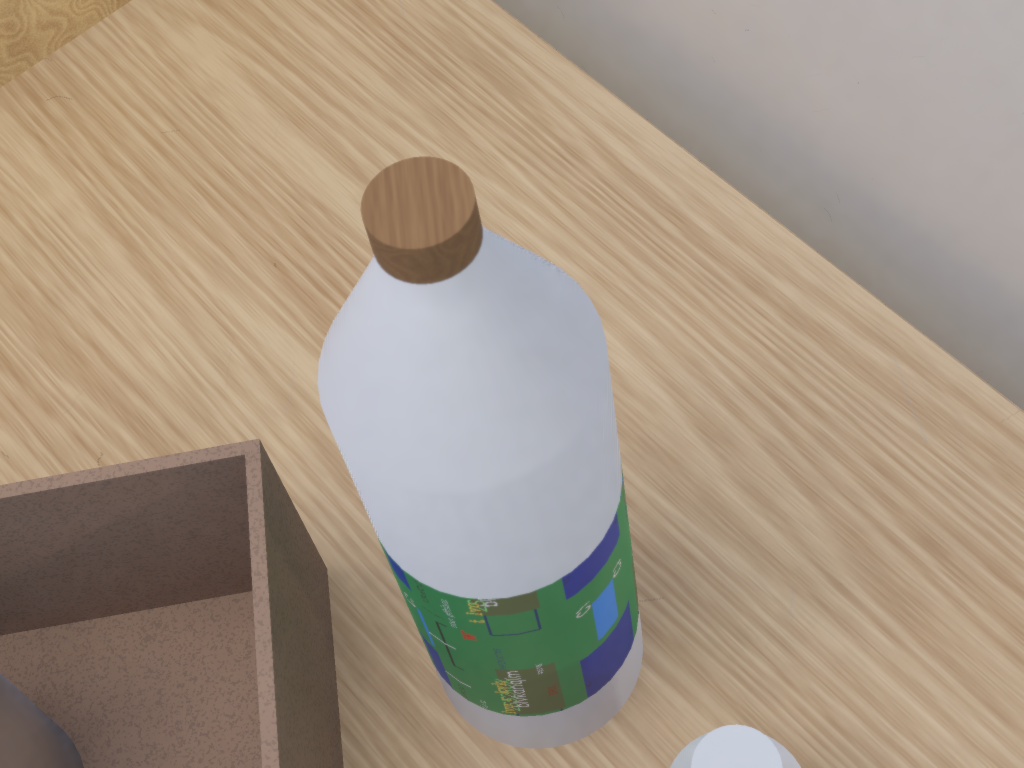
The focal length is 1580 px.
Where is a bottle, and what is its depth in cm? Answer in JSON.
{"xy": [488, 460], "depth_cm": 44.8}
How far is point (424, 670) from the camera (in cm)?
67.4
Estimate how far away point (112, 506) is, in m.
0.619
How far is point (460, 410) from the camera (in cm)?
43.9
